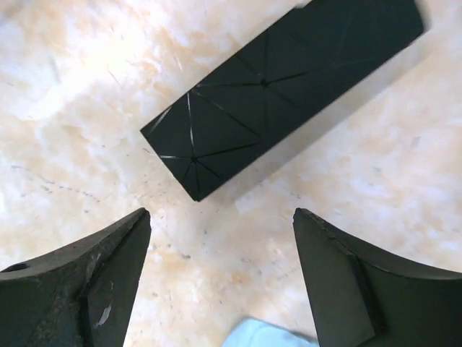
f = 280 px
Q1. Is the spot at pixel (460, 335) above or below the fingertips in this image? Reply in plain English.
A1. In the image, the spot at pixel (460, 335) is below the fingertips.

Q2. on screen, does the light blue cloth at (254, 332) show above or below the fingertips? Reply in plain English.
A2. In the 2D image, the light blue cloth at (254, 332) is below the fingertips.

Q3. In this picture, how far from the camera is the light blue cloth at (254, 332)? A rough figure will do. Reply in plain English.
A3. The distance from the camera to the light blue cloth is 20 cm.

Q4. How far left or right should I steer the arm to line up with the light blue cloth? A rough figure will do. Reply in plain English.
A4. The left/right displacement of the light blue cloth relative to the tool tip is 2 cm right.

